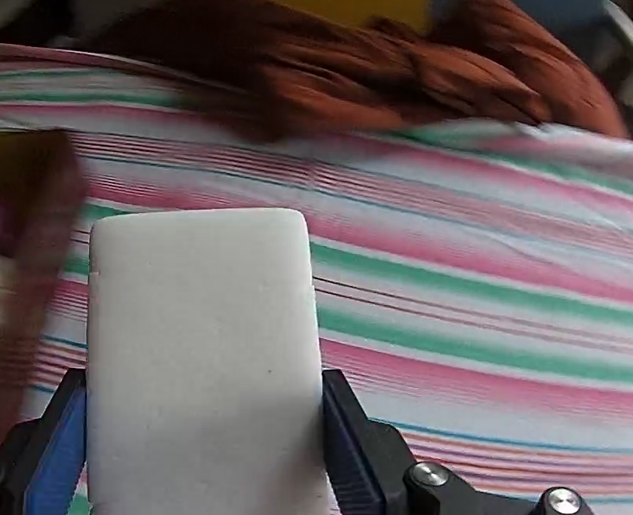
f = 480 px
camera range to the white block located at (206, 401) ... 4.1 inches
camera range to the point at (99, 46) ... 25.0 inches
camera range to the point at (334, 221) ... 12.4 inches
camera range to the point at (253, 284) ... 4.5 inches
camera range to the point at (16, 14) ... 29.4 inches
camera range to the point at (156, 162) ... 13.3 inches
